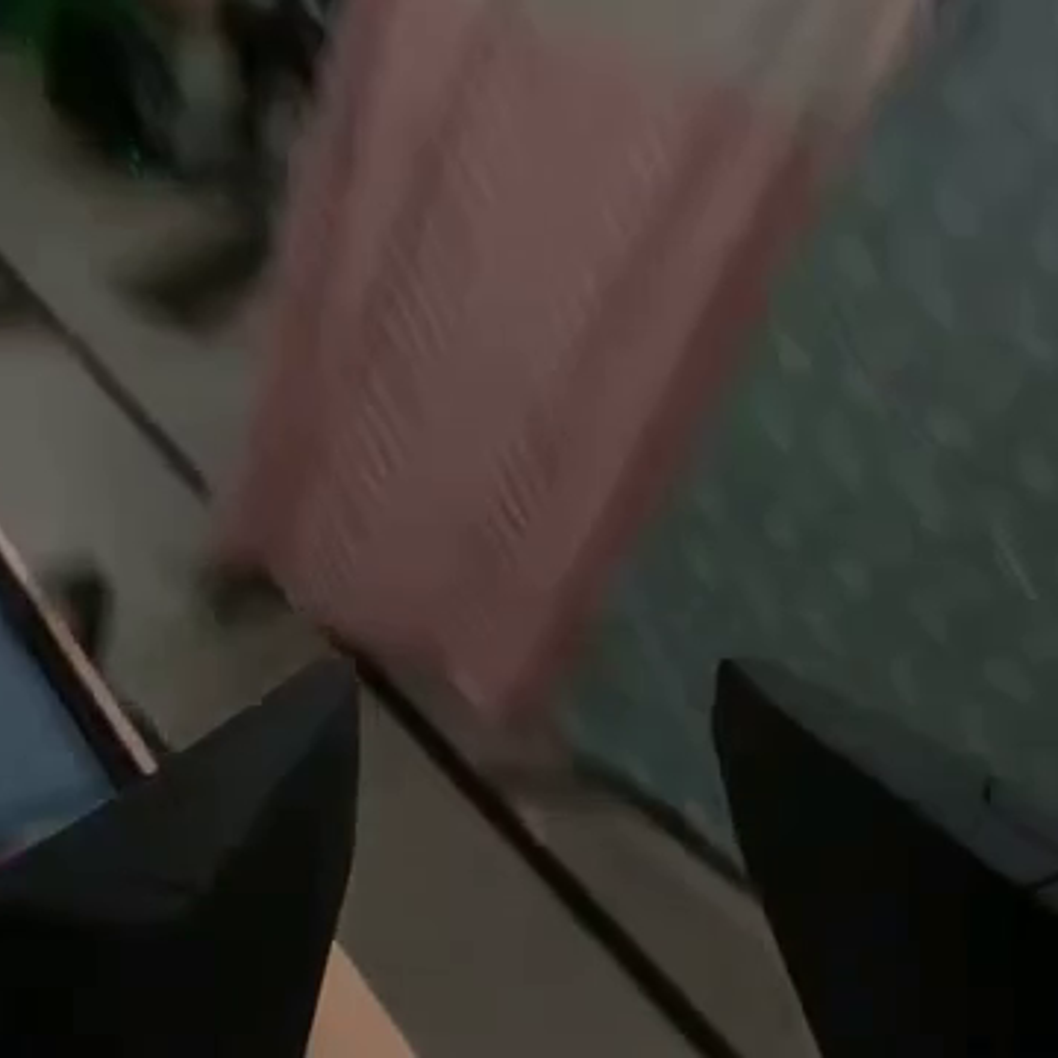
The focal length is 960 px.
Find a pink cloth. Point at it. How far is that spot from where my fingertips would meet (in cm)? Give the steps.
Where the fingertips would meet: at (551, 695), depth: about 10.9 cm
Pink cloth: at (551, 192), depth: about 165.8 cm
Forward = object depth - fingertip depth = 165.8 - 10.9 = 154.9 cm
Right of the fingertips: about 15.0 cm
Down from the fingertips: about -60.9 cm
Total distance = sqrt(forward^2 + right^2 + down^2) = sqrt(154.9^2 + 15.0^2 + (-60.9)^2) = 167.1 cm
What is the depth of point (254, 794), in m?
0.07
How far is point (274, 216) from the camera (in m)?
4.45
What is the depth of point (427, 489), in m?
1.99
